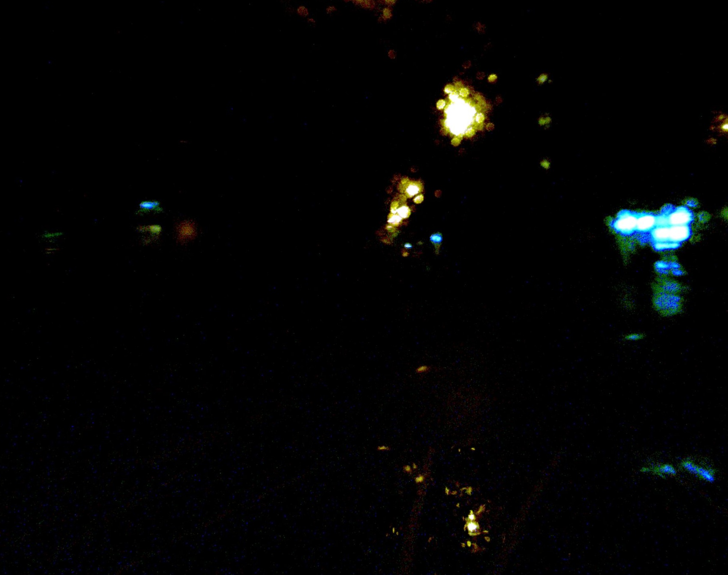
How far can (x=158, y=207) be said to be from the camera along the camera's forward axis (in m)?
17.1

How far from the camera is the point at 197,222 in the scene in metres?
17.4

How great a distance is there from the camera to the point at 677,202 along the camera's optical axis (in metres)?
14.3

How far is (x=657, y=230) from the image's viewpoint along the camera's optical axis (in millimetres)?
15612

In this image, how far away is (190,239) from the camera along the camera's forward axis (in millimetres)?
17413

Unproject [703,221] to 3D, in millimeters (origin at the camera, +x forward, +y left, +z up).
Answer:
(12907, -13264, 2556)

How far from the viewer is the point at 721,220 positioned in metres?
12.4

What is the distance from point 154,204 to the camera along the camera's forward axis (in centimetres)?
1691

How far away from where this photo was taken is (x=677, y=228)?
47.3ft

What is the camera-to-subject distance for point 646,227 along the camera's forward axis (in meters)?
15.6
